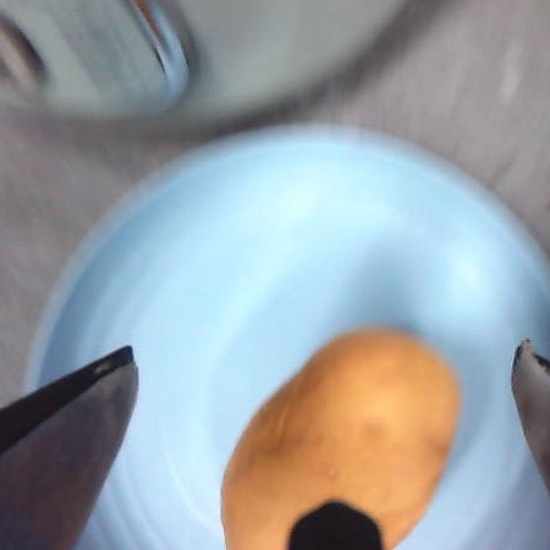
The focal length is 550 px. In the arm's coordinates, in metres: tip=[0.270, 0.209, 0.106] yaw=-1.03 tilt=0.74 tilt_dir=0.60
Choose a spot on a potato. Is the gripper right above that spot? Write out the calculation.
Potato: at (358, 430)
Spot straight below the gripper: (330, 382)
Gap right in the image ≈ 0.008 m
Gap up in the image ≈ -0.013 m
Image right, in the arm's axes = (cos(yaw), sin(yaw)) = (cos(-1.03), sin(-1.03)) = (0.515, -0.857)
Image up, in the arm's axes = (-sin(yaw), cos(yaw)) = (0.857, 0.515)
Move = gap right * image right + gap up * image up = 0.008 * (0.515, -0.857) + (-0.013) * (0.857, 0.515) = (-0.007, -0.014) m
Goal = tip + move = (0.270, 0.209) + (-0.007, -0.014) = (0.263, 0.195) m
Length of the move = sqrt((-0.007)^2 + (-0.014)^2) = 0.016 m
Lined up (within 0.02 m)? 0.016 < 0.02, so yes
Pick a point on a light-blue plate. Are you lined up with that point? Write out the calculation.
Light-blue plate: at (282, 238)
Spot straight below the gripper: (330, 382)
Gap right in the image ≈ -0.022 m
Gap up in the image ≈ 0.067 m
Image right, in the arm's axes = (cos(yaw), sin(yaw)) = (cos(-1.03), sin(-1.03)) = (0.515, -0.857)
Image up, in the arm's axes = (-sin(yaw), cos(yaw)) = (0.857, 0.515)
Move = gap right * image right + gap up * image up = -0.022 * (0.515, -0.857) + 0.067 * (0.857, 0.515) = (0.046, 0.053) m
Goal = tip + move = (0.270, 0.209) + (0.046, 0.053) = (0.316, 0.262) m
Length of the move = sqrt(0.046^2 + 0.053^2) = 0.070 m
Lined up (within 0.02 m)? 0.070 >= 0.02, so no
